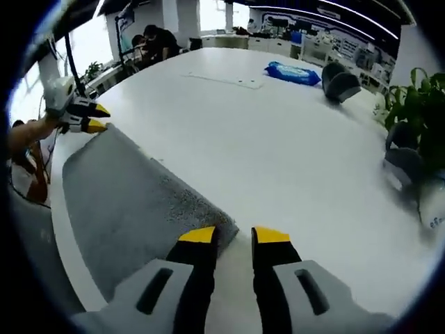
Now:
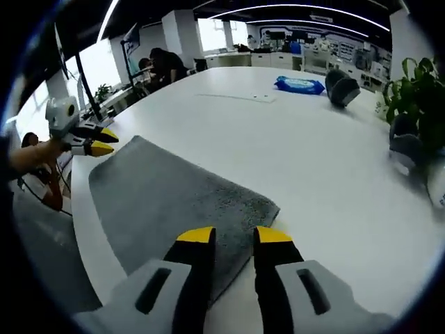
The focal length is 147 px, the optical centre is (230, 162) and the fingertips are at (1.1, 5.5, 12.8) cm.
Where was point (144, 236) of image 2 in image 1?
[112, 236]
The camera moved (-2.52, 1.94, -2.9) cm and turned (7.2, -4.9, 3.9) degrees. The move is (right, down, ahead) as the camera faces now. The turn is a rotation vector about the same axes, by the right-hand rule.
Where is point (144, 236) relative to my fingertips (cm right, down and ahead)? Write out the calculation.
In image 1: (112, 236)
Lens distortion: too large to triangulate
Depth by eye ~ 14.0 cm
Right of the camera ~ -10.5 cm
Down from the camera ~ 9.2 cm
From the fingertips = (right, down, depth) - fingertips = (-10.5, 9.2, 14.0) - (1.1, 5.5, 12.8) = (-11.6, 3.7, 1.2) cm
Between the fingers? no
